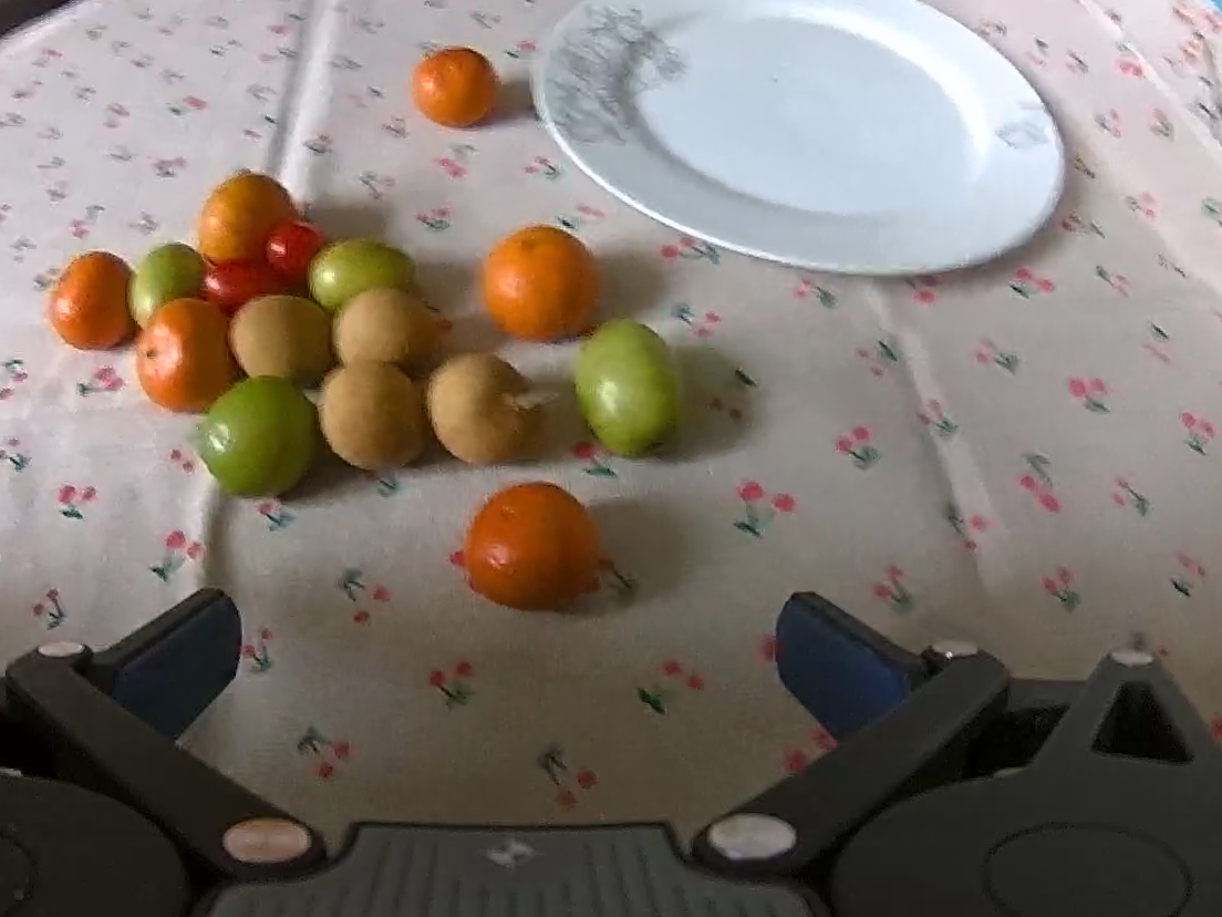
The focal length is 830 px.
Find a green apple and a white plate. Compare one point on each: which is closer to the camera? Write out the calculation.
Green apple: pixel (627, 377), depth ≈ 19.6 cm
White plate: pixel (780, 112), depth ≈ 28.2 cm
Compare the depths: 19.6 < 28.2
Answer: green apple
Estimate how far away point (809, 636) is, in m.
0.116
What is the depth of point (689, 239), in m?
0.252
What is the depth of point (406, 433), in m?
0.202
